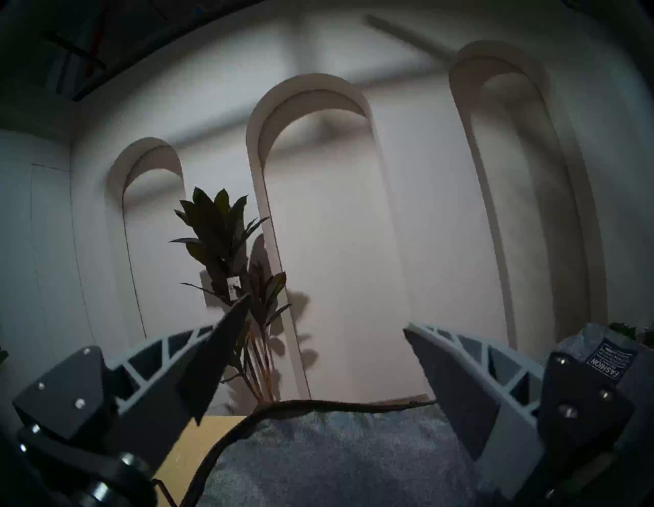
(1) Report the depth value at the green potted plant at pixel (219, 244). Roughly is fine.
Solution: 131 cm
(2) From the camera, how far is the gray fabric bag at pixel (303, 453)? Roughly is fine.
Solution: 20 cm
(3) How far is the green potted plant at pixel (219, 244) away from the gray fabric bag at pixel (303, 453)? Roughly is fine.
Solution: 125 cm
